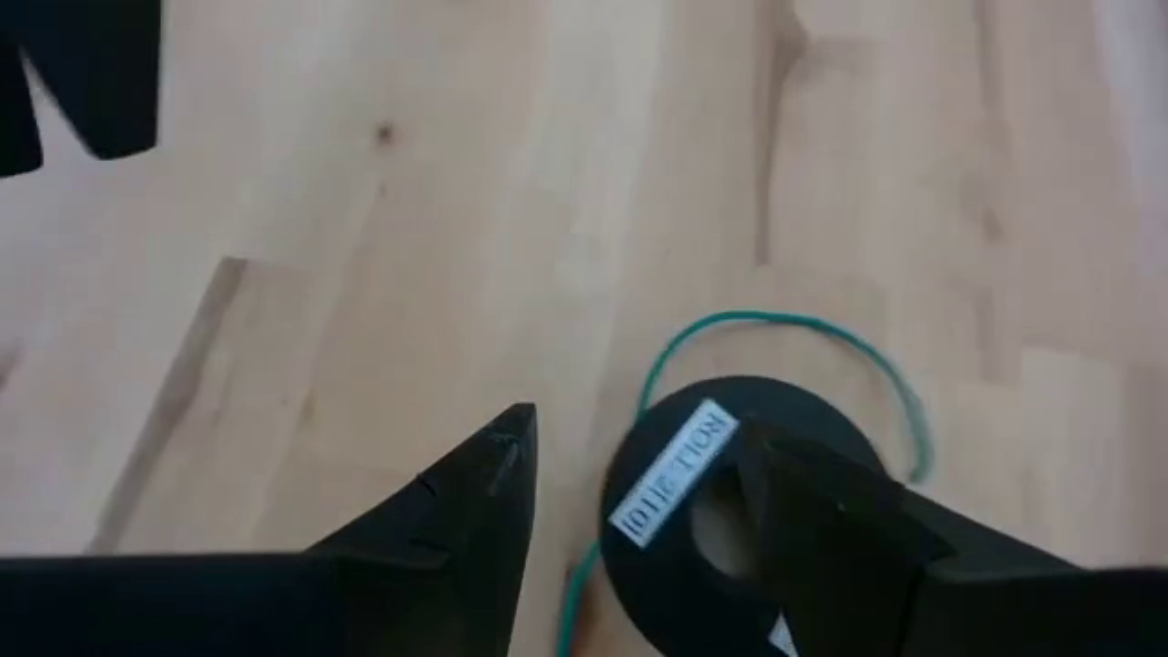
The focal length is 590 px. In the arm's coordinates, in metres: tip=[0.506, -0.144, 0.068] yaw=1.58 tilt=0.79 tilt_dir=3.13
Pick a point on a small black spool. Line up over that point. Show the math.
Small black spool: pixel (703, 614)
Spot straight below the gripper: (630, 470)
Offset right in the picture ≈ 0.015 m
Offset up in the picture ≈ -0.031 m
Picture right, in the arm's axes = (cos(yaw), sin(yaw)) = (cos(1.58), sin(1.58)) = (-0.009, 1.000)
Picture up, in the arm's axes = (-sin(yaw), cos(yaw)) = (-1.000, -0.009)
Move = offset right × picture right + offset up × picture up = 0.015 × (-0.009, 1.000) + (-0.031) × (-1.000, -0.009) = (0.031, 0.015) m
New position = tip + move = (0.506, -0.144) + (0.031, 0.015) = (0.537, -0.129) m
Length of the move = √(0.031² + 0.015²) = 0.034 m
Lined up already (within 0.02 m)? 0.034 ≥ 0.02, so no
